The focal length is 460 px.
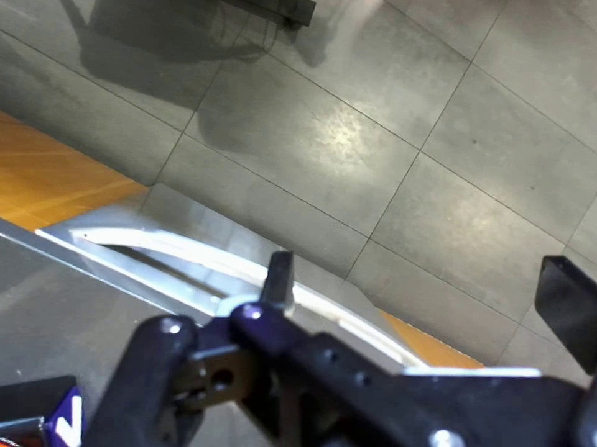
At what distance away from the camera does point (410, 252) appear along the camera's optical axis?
55.56 inches

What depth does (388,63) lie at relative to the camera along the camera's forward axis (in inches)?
51.14

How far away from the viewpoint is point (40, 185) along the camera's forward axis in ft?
2.319

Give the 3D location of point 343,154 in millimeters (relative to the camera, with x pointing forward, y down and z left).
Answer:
(1332, -204, -133)

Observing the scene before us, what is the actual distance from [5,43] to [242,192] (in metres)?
0.679

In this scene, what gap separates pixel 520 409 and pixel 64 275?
0.415 m

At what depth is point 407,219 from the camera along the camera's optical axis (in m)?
1.392

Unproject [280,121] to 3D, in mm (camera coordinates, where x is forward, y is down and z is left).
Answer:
(1295, -289, 50)

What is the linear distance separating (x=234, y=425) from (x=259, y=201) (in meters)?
0.911

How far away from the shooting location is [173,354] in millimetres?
100

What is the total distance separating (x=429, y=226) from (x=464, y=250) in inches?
5.95

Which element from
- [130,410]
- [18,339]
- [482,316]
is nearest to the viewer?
[130,410]

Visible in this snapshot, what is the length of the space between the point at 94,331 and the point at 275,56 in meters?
1.011

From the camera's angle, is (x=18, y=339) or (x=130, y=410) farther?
(x=18, y=339)

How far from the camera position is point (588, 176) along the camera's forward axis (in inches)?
57.31

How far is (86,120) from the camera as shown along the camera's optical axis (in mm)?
1241

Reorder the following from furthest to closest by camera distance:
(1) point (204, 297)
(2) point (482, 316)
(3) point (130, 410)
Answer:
(2) point (482, 316), (1) point (204, 297), (3) point (130, 410)

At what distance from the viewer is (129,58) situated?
1.227 metres

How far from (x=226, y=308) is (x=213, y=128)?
0.854 meters

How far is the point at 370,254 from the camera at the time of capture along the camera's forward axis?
139.1 centimetres

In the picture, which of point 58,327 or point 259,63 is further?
point 259,63

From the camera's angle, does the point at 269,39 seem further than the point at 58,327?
Yes

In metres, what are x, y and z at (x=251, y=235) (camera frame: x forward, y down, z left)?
(1.159, 0.030, 0.116)
